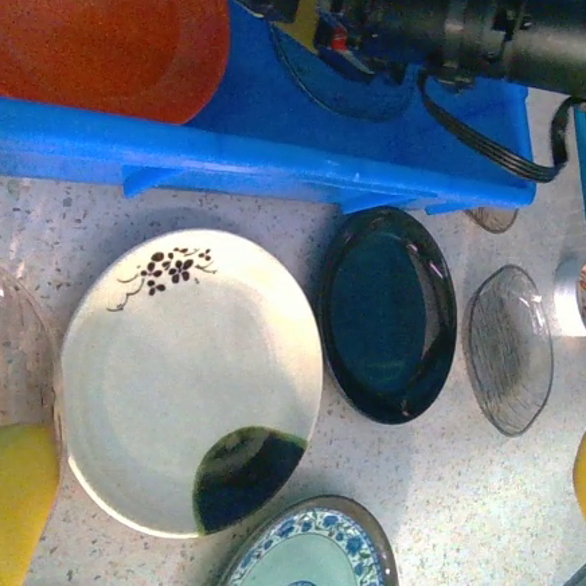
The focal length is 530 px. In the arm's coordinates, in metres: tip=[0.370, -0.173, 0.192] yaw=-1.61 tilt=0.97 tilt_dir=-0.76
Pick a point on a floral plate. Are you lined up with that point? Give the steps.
Floral plate: at (325, 542)
Going straight down, the gripper lands at: (28, 402)
Offset right in the picture ≈ 0.177 m
Offset up in the picture ≈ -0.090 m
Picture right, in the arm's axes = (cos(yaw), sin(yaw)) = (cos(-1.61), sin(-1.61)) = (-0.039, -0.999)
Picture up, in the arm's axes = (-sin(yaw), cos(yaw)) = (0.999, -0.039)
Move = offset right · picture right + offset up · picture up = 0.177 · (-0.039, -0.999) + (-0.090) · (0.999, -0.039) = (-0.097, -0.173) m
Target = tip + move = (0.370, -0.173) + (-0.097, -0.173) = (0.273, -0.346) m
Distance to move = √((-0.097)² + (-0.173)²) = 0.198 m
Lined up (within 0.02 m)? 0.198 ≥ 0.02, so no
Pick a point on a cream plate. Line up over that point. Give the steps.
Cream plate: at (191, 354)
Going straight down, the gripper lands at: (28, 402)
Offset right in the picture ≈ 0.078 m
Offset up in the picture ≈ 0.021 m
Picture right, in the arm's axes = (cos(yaw), sin(yaw)) = (cos(-1.61), sin(-1.61)) = (-0.039, -0.999)
Picture up, in the arm's axes = (-sin(yaw), cos(yaw)) = (0.999, -0.039)
Move = offset right · picture right + offset up · picture up = 0.078 · (-0.039, -0.999) + 0.021 · (0.999, -0.039) = (0.018, -0.079) m
Target = tip + move = (0.370, -0.173) + (0.018, -0.079) = (0.388, -0.252) m
Distance to move = √(0.018² + (-0.079)²) = 0.081 m
Lined up before the move (within 0.02 m)? 0.081 ≥ 0.02, so no
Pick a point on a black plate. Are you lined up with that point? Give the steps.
Black plate: at (389, 297)
Going straight down, the gripper lands at: (28, 402)
Offset right in the picture ≈ 0.233 m
Offset up in the picture ≈ 0.065 m
Picture right, in the arm's axes = (cos(yaw), sin(yaw)) = (cos(-1.61), sin(-1.61)) = (-0.039, -0.999)
Picture up, in the arm's axes = (-sin(yaw), cos(yaw)) = (0.999, -0.039)
Move = offset right · picture right + offset up · picture up = 0.233 · (-0.039, -0.999) + 0.065 · (0.999, -0.039) = (0.056, -0.235) m
Target = tip + move = (0.370, -0.173) + (0.056, -0.235) = (0.426, -0.408) m
Distance to move = √(0.056² + (-0.235)²) = 0.242 m
Lined up (within 0.02 m)? 0.242 ≥ 0.02, so no
